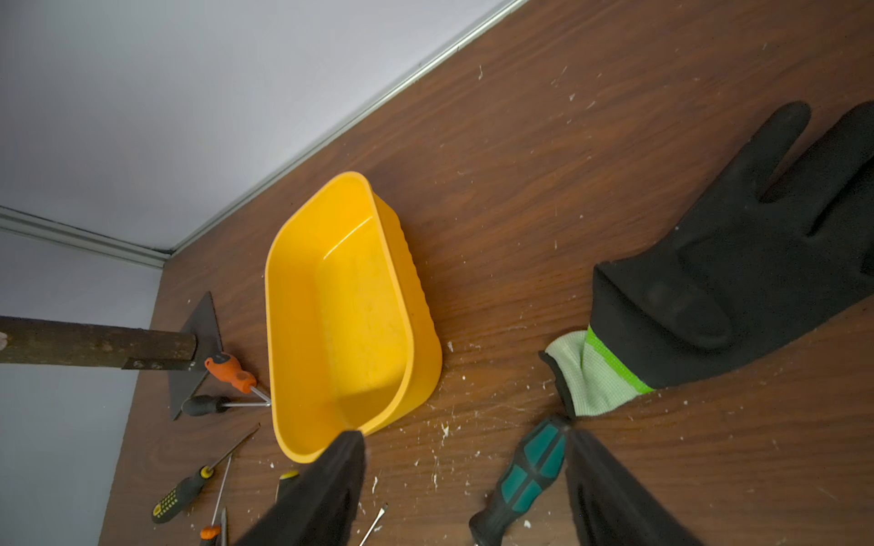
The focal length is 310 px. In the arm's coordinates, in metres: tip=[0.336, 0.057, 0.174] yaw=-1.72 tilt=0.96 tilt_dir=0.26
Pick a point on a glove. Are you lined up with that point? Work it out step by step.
Glove: at (732, 264)
Going straight down, the gripper lands at: (568, 429)
Gap right in the picture ≈ 0.113 m
Gap up in the picture ≈ 0.091 m
Picture right, in the arm's axes = (cos(yaw), sin(yaw)) = (cos(-1.72), sin(-1.72)) = (-0.149, -0.989)
Picture up, in the arm's axes = (-sin(yaw), cos(yaw)) = (0.989, -0.149)
Move = gap right · picture right + gap up · picture up = 0.113 · (-0.149, -0.989) + 0.091 · (0.989, -0.149) = (0.073, -0.125) m
Target = tip + move = (0.336, 0.057) + (0.073, -0.125) = (0.409, -0.068) m
Length of the move = √(0.073² + (-0.125)²) = 0.145 m
Lined up (within 0.02 m)? 0.145 ≥ 0.02, so no
